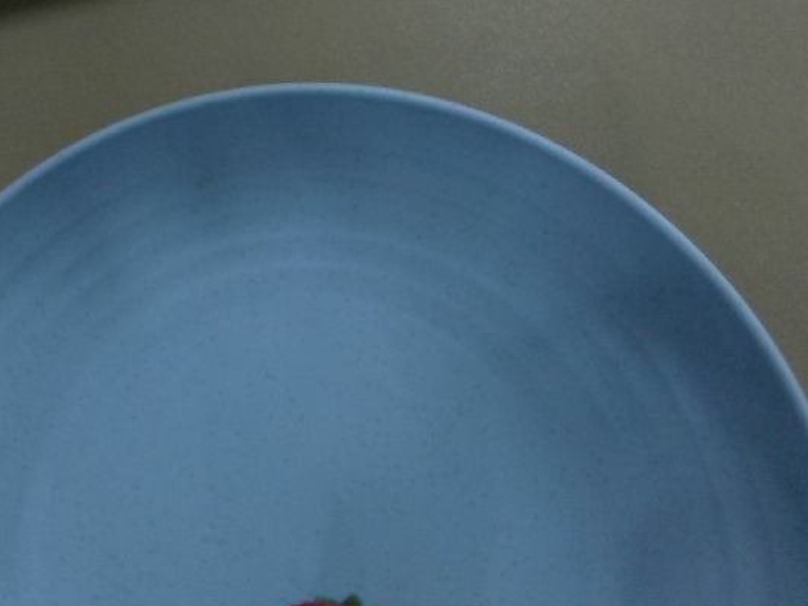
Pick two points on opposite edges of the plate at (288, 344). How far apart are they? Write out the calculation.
Actual size ≈ 12.0 cm
Edge pixels: (316, 85), (316, 594)
Size in pixels = 594 - 85 = 509 px
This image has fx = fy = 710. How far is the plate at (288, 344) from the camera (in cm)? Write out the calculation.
Distance from the camera = focal length · actual size / size in pixels = 710 · 12.0 / 509 = 16.7 cm
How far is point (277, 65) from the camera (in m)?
0.200
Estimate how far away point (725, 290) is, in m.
0.153
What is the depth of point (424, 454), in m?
0.171
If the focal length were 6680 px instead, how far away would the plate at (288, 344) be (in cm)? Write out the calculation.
Distance from the camera = focal length · actual size / size in pixels = 6680 · 12.0 / 509 = 157.5 cm
